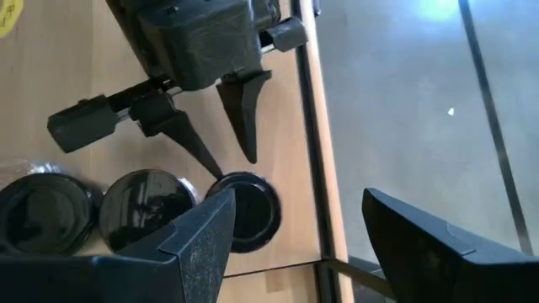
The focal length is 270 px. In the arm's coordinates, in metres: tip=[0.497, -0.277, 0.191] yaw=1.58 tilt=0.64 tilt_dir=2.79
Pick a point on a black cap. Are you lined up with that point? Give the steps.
Black cap: at (257, 223)
Spot straight below the gripper: (272, 203)
Offset right in the picture ~ -0.008 m
Offset up in the picture ~ -0.011 m
Picture right, in the arm's axes = (cos(yaw), sin(yaw)) = (cos(1.58), sin(1.58)) = (-0.009, 1.000)
Picture up, in the arm's axes = (-sin(yaw), cos(yaw)) = (-1.000, -0.009)
Move = offset right * picture right + offset up * picture up = -0.008 * (-0.009, 1.000) + (-0.011) * (-1.000, -0.009) = (0.011, -0.008) m
Goal = tip + move = (0.497, -0.277) + (0.011, -0.008) = (0.508, -0.285) m
Length of the move = sqrt(0.011**2 + (-0.008)**2) = 0.014 m
Lined up (within 0.02 m)? 0.014 < 0.02, so yes
